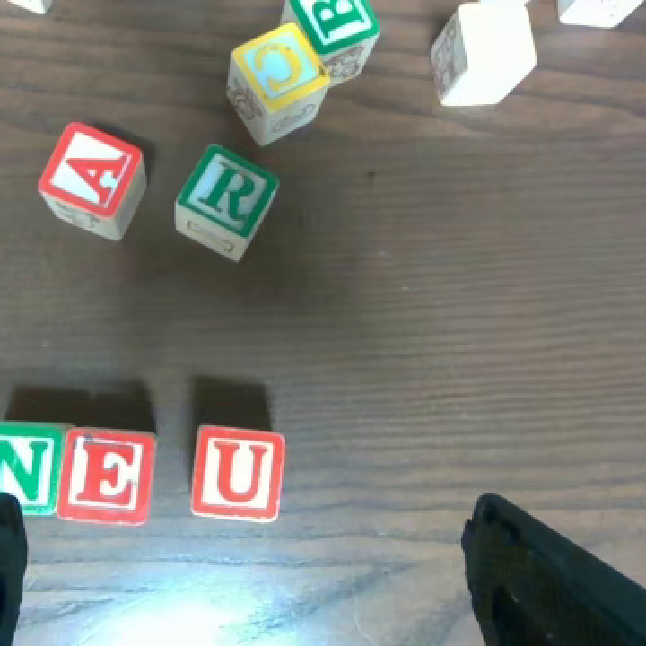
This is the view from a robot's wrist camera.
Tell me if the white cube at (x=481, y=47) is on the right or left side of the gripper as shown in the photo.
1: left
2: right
2
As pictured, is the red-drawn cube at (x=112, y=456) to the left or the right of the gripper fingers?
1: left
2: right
1
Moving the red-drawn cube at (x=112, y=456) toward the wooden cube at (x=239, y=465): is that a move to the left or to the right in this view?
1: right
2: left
1
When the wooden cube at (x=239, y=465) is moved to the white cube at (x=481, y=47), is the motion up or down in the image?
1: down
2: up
2
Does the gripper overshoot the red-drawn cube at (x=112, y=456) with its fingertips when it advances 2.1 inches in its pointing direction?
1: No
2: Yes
1
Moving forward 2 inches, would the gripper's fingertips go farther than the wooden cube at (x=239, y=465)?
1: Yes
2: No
2
